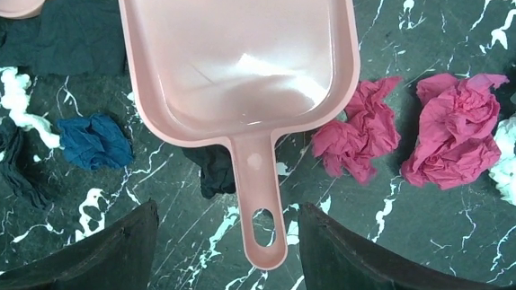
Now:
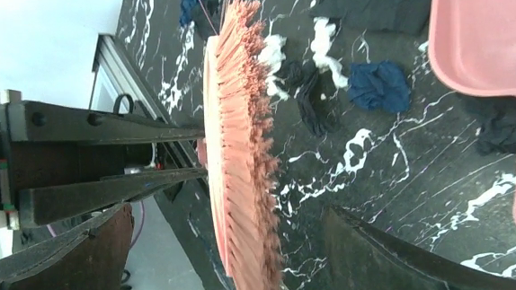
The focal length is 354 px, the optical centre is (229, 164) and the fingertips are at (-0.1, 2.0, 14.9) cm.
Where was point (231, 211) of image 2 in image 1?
out of view
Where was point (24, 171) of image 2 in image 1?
out of view
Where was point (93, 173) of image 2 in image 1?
out of view
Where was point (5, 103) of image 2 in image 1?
out of view
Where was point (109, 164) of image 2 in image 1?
out of view
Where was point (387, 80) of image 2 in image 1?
[103, 134]
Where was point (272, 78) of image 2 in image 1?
out of view
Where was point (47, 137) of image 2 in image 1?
out of view
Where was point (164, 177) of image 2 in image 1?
out of view
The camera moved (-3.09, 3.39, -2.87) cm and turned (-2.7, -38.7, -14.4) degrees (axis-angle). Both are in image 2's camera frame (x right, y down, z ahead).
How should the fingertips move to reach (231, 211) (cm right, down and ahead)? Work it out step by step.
Same point in image 1: out of view, so can't triangulate
Depth ≈ 16.5 cm
Right of the camera = (x − centre x) × depth ÷ focal length = (231 − 229) × 16.5 ÷ 354 = 0.1 cm
Down from the camera = (y − centre y) × depth ÷ focal length = (211 − 164) × 16.5 ÷ 354 = 2.2 cm
Offset = (right, down, depth) − fingertips = (0.1, 2.2, 16.5) − (-0.1, 2.0, 14.9) = (0.2, 0.2, 1.6) cm
Is that point where the fingertips would close? maybe
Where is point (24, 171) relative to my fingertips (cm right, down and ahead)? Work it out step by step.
Same point in image 1: out of view, so can't triangulate
Depth ≈ 19.5 cm
Right of the camera = (x − centre x) × depth ÷ focal length = (24 − 229) × 19.5 ÷ 354 = -11.3 cm
Down from the camera = (y − centre y) × depth ÷ focal length = (171 − 164) × 19.5 ÷ 354 = 0.4 cm
Offset = (right, down, depth) − fingertips = (-11.3, 0.4, 19.5) − (-0.1, 2.0, 14.9) = (-11.2, -1.6, 4.6) cm
Is that point where the fingertips would close? no
